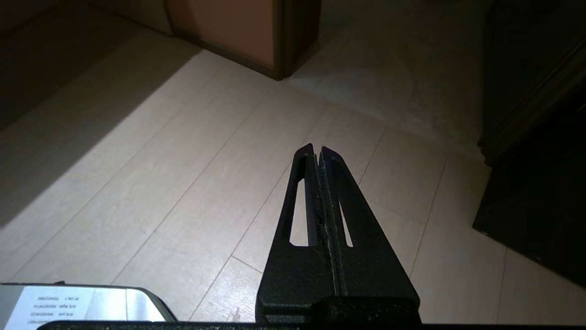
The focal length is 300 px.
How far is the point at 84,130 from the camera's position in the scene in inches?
34.27

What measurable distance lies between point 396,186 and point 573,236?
14.69 inches

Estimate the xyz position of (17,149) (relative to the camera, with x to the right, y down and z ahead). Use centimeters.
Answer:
(-77.4, -4.7, 82.5)

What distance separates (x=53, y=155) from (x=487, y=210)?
1.158 m

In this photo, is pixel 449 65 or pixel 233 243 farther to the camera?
pixel 449 65

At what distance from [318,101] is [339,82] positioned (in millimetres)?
122

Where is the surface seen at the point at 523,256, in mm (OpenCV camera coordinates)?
(570, 225, 729)

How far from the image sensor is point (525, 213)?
0.628 metres

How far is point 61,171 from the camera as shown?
798mm

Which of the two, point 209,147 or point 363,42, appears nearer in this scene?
point 209,147

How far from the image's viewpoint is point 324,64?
3.519ft

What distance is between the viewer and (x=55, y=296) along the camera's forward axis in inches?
16.49

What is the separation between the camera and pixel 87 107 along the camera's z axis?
916 mm

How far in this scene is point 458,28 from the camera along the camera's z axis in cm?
123.5

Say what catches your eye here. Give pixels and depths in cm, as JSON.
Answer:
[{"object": "pale plank floor", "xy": [183, 160], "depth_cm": 83.6}]

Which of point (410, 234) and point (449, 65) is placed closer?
point (410, 234)

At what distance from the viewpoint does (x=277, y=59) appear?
0.952m

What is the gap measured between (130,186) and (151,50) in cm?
55.4
